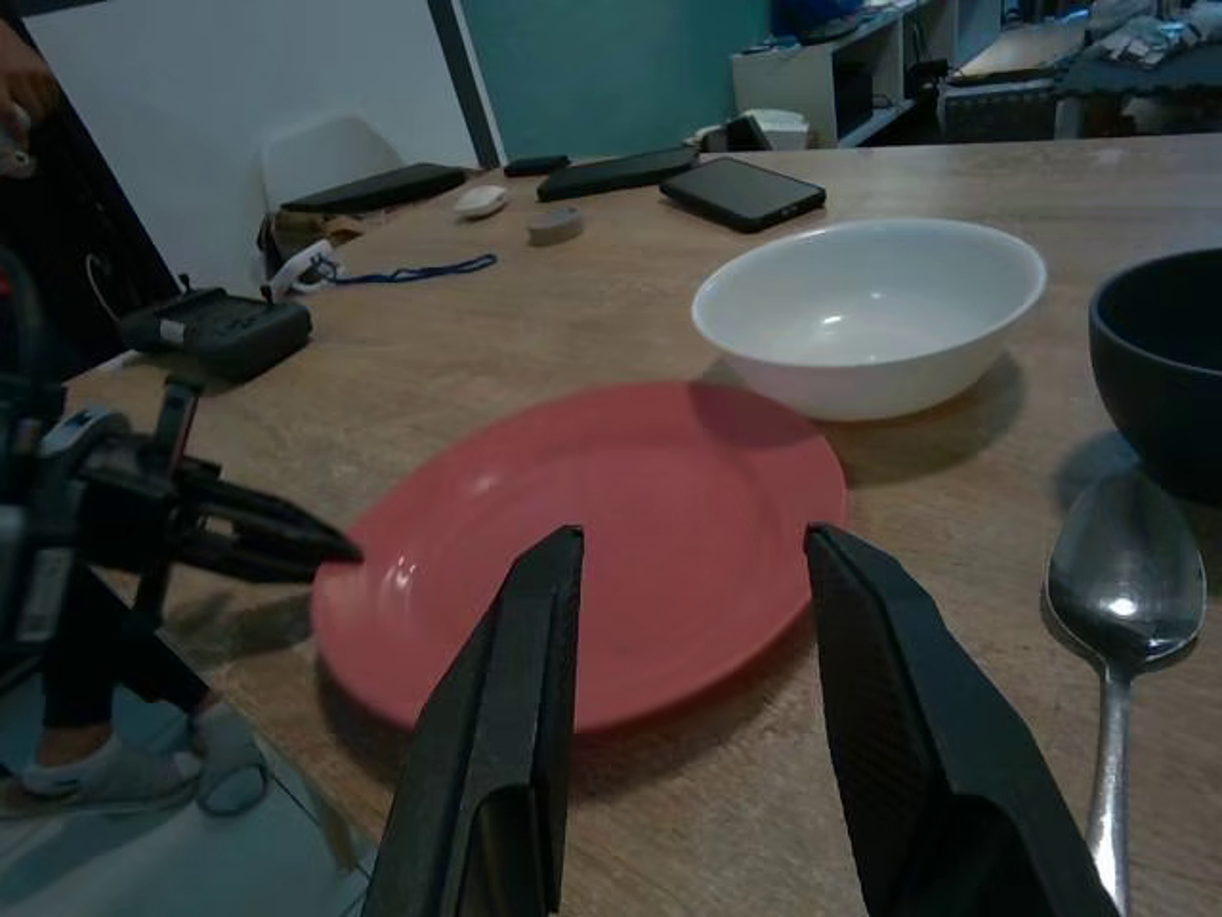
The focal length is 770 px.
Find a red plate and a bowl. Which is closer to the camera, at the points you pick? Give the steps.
Red plate: at (694, 486), depth: about 32.4 cm
Bowl: at (867, 319), depth: about 38.1 cm
Comparison: 32.4 < 38.1
Closer to the camera: red plate
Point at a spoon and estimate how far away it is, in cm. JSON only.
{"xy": [1127, 572], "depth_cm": 21.8}
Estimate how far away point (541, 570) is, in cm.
9.2
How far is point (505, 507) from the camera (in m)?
0.347
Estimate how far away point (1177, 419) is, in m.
0.231
